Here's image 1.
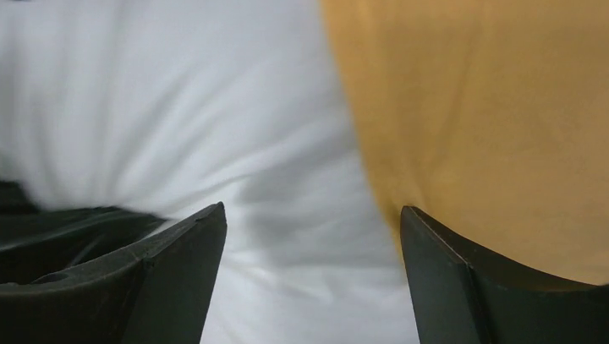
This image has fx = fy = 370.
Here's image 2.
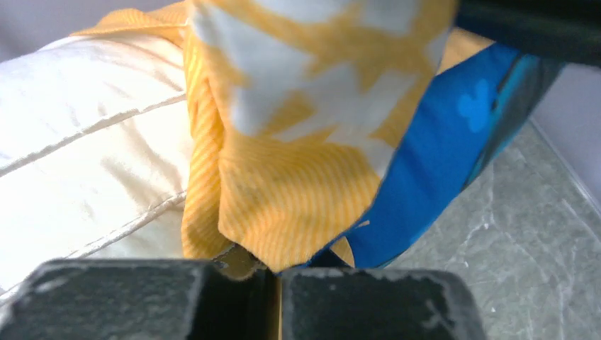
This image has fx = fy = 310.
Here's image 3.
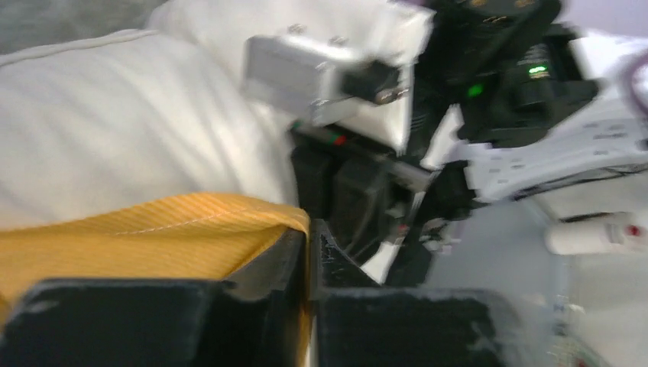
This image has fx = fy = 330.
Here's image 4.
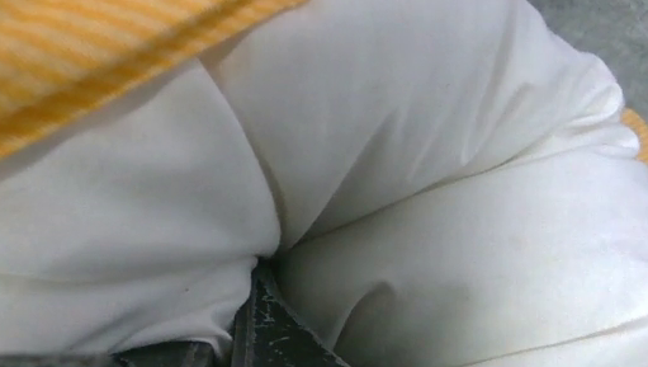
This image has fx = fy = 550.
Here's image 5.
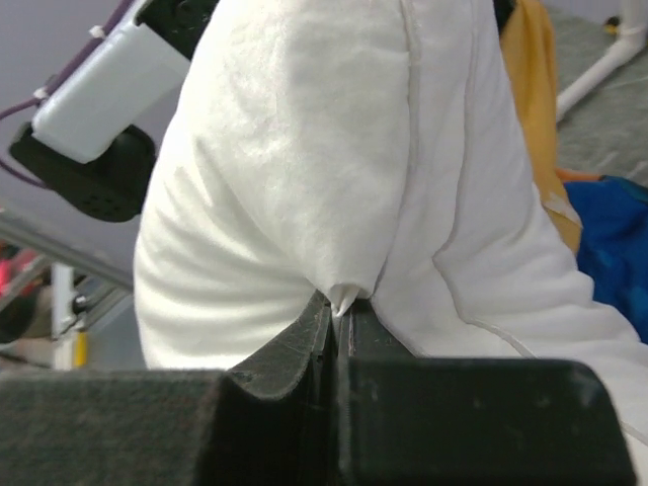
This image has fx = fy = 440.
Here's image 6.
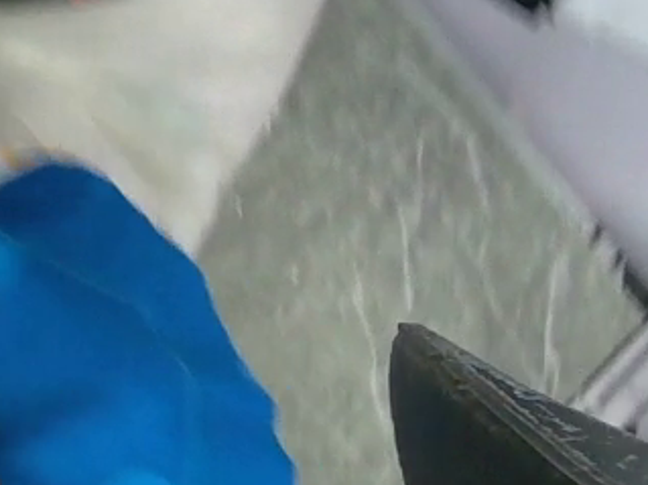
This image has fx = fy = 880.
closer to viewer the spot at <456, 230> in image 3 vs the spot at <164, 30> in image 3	The spot at <164, 30> in image 3
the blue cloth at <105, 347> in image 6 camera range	27cm
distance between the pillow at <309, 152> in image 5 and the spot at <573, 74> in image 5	71cm
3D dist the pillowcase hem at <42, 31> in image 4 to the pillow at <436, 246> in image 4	8cm
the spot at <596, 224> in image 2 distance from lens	49cm
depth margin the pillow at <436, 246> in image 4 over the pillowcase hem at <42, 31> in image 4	6cm
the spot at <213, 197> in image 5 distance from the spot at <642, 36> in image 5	73cm
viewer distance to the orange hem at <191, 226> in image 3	14cm
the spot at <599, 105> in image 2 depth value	50cm
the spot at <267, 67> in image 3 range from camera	13cm
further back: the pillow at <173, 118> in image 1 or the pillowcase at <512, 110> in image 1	The pillow
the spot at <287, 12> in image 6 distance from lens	46cm
